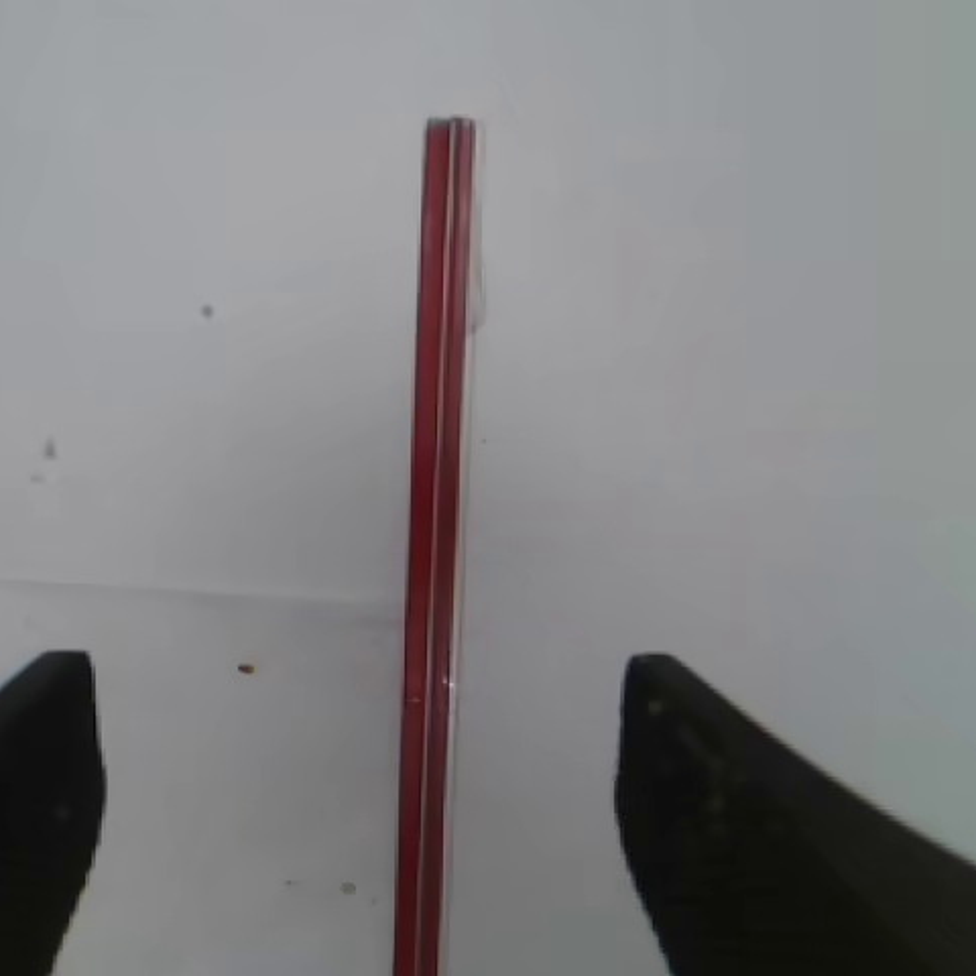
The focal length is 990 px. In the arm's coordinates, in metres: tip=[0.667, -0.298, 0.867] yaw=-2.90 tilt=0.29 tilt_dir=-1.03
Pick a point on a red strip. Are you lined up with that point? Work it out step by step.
Red strip: at (442, 529)
Spot straight below the gripper: (396, 562)
Offset right in the picture ≈ 0.010 m
Offset up in the picture ≈ 0.007 m
Picture right, in the arm's axes = (cos(yaw), sin(yaw)) = (cos(-2.90), sin(-2.90)) = (-0.971, -0.239)
Picture up, in the arm's axes = (-sin(yaw), cos(yaw)) = (0.239, -0.971)
Move = offset right × picture right + offset up × picture up = 0.010 × (-0.971, -0.239) + 0.007 × (0.239, -0.971) = (-0.008, -0.009) m
New position = tip + move = (0.667, -0.298) + (-0.008, -0.009) = (0.659, -0.307) m
Length of the move = √((-0.008)² + (-0.009)²) = 0.012 m
Lined up (within 0.02 m)? 0.012 < 0.02, so yes
